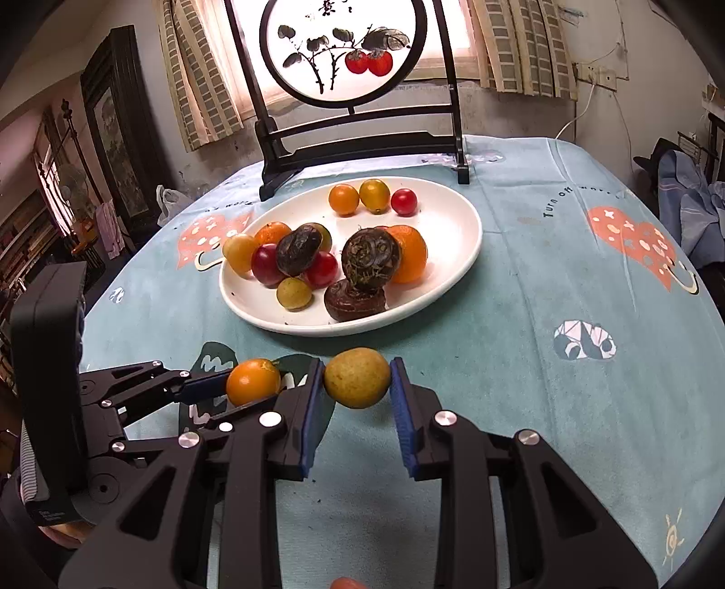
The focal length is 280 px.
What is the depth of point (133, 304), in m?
0.31
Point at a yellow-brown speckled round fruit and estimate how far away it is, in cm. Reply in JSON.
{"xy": [357, 377], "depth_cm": 10.7}
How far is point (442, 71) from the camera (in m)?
0.70
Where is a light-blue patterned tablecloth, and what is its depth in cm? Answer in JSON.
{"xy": [521, 317], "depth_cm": 17.3}
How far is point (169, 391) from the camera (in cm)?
14.1
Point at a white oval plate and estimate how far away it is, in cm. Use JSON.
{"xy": [458, 236], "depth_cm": 24.5}
